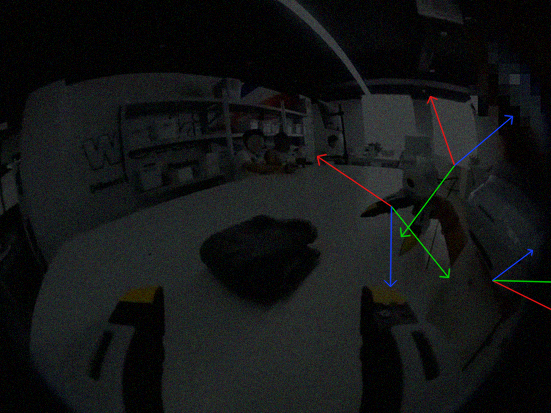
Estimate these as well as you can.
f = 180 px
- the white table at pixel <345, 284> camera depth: 276 mm
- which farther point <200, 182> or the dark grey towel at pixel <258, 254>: Point <200, 182>
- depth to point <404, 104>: 3562 mm
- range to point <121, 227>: 633 mm
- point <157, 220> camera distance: 674 mm
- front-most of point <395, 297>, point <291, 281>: Point <395, 297>
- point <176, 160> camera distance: 2345 mm
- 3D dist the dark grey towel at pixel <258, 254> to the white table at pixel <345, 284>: 160 mm
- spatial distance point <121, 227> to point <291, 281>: 810 mm
